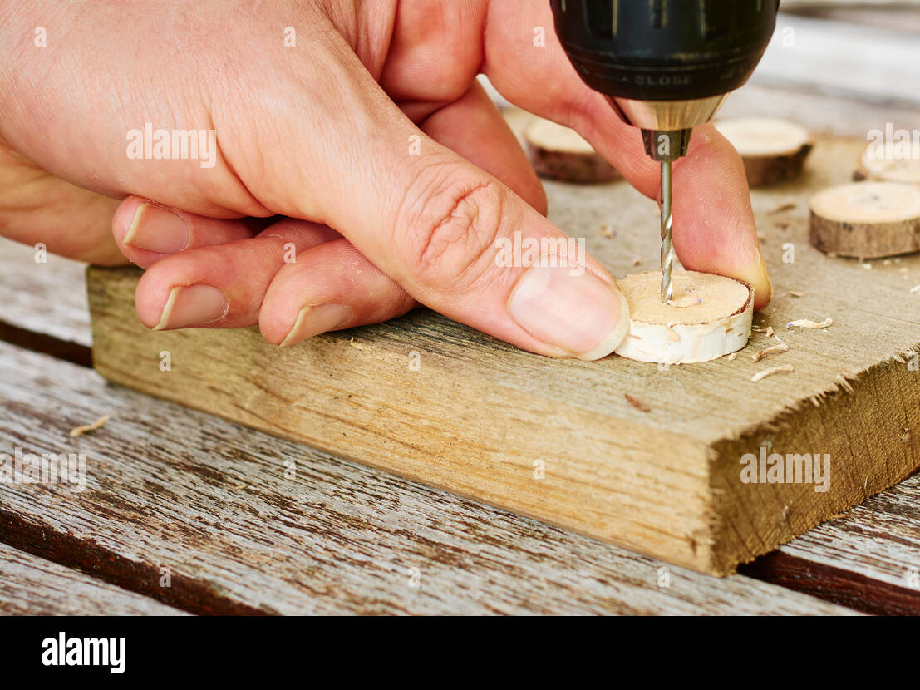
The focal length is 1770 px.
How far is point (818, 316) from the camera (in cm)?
32.1
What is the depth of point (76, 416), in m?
0.335
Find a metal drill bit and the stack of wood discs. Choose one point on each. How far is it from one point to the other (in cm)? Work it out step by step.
Metal drill bit: at (666, 230), depth ≈ 31.1 cm
Stack of wood discs: at (919, 173), depth ≈ 38.2 cm
Gap across the image ≈ 6.2 cm
Depth gap = 38.2 - 31.1 = 7.1 cm
Distance = √(gap across the image² + depth gap²) = √(6.2² + 7.1²) = 9.4 cm
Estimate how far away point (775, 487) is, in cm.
28.6
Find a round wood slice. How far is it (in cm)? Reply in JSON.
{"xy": [686, 317], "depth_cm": 30.5}
